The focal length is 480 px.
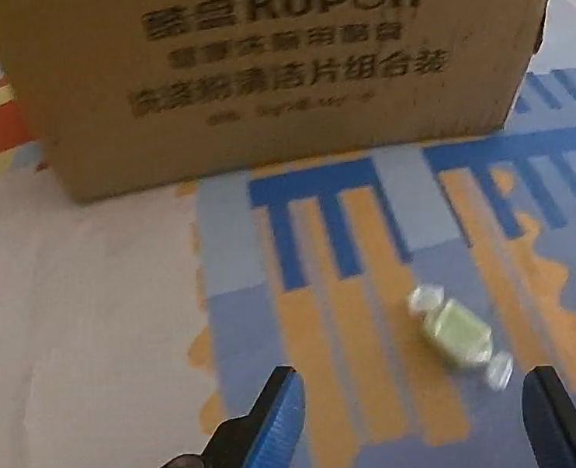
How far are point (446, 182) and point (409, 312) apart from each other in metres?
0.072

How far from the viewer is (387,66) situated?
0.614 feet

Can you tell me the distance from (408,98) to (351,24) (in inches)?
2.01

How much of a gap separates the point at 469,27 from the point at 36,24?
0.555 feet

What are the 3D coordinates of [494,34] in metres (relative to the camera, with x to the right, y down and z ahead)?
(0.082, -0.086, 0.175)

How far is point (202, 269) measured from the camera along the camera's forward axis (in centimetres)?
20.3

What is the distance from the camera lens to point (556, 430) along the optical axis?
0.260 ft

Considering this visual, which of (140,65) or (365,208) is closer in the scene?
(140,65)

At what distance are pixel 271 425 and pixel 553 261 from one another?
0.151m

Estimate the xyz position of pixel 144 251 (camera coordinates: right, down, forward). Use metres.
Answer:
(-0.066, 0.007, 0.212)

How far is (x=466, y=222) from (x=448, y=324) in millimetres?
58

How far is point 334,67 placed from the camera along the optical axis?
18.6 cm

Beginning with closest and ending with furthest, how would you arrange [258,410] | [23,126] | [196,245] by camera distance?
[258,410] → [196,245] → [23,126]

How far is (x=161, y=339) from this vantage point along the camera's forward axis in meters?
0.186

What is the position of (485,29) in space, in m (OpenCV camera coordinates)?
(0.077, -0.087, 0.173)

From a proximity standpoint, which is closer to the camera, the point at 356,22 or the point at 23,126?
the point at 356,22

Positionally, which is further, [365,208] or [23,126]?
[23,126]

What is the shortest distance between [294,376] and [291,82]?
0.405 ft

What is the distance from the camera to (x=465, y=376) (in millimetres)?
161

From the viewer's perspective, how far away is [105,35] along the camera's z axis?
0.158 metres

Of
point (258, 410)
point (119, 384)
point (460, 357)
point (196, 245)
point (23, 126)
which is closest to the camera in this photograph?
point (258, 410)

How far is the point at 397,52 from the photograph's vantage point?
0.181 metres

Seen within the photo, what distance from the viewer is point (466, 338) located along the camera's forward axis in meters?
0.160
